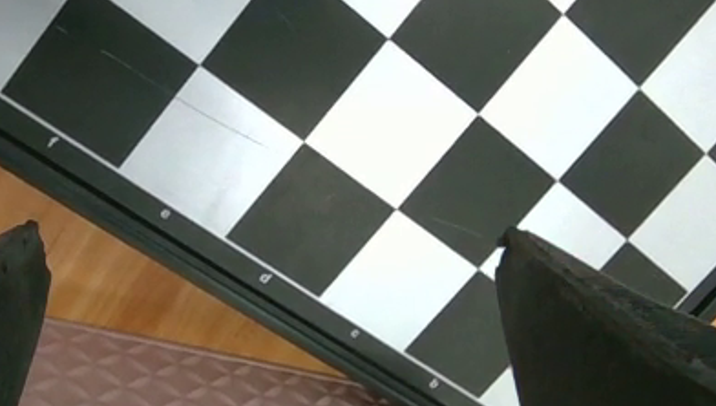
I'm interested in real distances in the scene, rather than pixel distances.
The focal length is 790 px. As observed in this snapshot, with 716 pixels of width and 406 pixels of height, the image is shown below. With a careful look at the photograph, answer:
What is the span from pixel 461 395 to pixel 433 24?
12.5 centimetres

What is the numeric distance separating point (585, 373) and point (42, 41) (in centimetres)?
14.2

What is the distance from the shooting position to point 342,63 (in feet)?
0.68

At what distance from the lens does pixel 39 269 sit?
13.9 cm

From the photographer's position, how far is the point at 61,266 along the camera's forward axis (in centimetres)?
23.0

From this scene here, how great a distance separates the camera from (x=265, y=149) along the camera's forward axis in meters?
0.21

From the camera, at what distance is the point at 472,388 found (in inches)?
10.50

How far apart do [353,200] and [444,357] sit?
66 mm

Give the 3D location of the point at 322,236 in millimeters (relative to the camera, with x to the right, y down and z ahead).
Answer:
(-11, 9, 228)

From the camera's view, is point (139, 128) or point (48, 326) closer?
point (139, 128)

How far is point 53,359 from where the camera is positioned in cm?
21.8

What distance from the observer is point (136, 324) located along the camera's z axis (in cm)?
24.5

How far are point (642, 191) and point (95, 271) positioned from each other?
169mm

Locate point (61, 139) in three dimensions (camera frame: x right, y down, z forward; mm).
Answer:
(-76, -16, 195)

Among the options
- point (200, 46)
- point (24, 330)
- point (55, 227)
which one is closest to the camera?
point (24, 330)

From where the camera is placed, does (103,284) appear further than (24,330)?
Yes

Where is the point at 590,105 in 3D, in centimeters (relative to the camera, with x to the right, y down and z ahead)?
(6.7, -2.9, 23.5)

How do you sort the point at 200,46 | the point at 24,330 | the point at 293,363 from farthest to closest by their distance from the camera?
1. the point at 293,363
2. the point at 200,46
3. the point at 24,330

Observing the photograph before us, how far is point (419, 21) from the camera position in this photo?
20.9cm

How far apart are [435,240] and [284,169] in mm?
53

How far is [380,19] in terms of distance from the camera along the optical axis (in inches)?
8.09

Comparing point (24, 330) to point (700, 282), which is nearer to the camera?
point (24, 330)

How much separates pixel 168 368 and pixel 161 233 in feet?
0.16
